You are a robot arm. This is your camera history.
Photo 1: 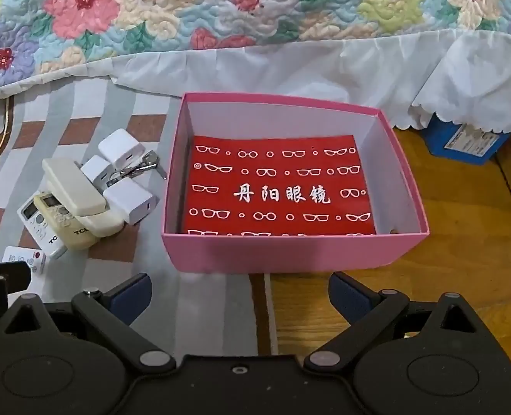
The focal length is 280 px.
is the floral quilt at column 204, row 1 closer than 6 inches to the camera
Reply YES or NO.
NO
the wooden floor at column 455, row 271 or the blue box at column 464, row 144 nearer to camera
The wooden floor
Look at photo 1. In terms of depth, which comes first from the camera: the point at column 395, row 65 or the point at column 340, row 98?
The point at column 395, row 65
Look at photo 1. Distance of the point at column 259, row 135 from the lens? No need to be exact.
16 inches
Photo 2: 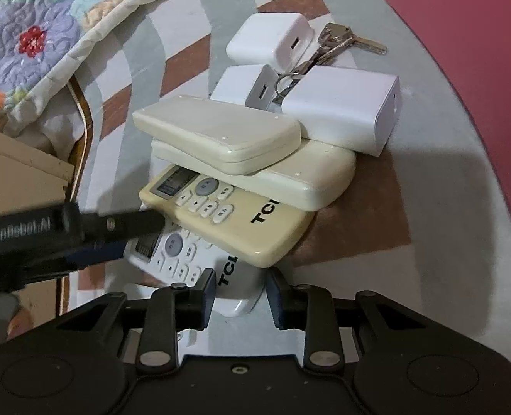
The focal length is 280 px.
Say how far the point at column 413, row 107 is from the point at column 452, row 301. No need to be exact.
4 inches
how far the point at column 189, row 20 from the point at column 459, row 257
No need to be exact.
14 inches
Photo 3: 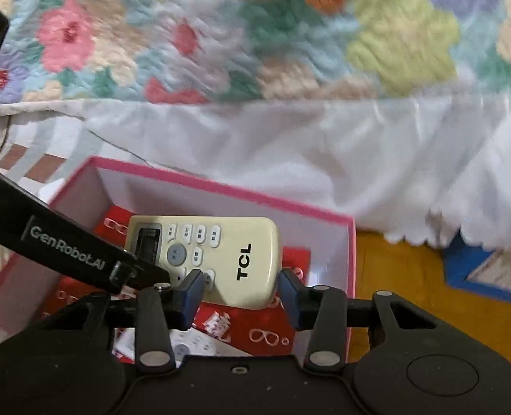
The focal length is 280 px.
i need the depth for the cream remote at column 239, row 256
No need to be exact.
6 inches
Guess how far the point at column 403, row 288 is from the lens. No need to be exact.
13 inches
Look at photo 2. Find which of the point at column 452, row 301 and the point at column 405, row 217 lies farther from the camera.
The point at column 405, row 217
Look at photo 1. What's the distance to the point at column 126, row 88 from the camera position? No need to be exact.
19 inches
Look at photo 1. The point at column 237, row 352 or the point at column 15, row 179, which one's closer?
The point at column 237, row 352
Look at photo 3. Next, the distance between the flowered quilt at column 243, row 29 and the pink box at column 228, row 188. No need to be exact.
6 inches
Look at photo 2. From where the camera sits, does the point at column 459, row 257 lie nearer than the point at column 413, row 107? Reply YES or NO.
YES
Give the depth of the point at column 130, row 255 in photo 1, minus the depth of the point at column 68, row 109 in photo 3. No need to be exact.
-3 inches
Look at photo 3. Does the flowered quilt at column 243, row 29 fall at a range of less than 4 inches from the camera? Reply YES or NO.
NO
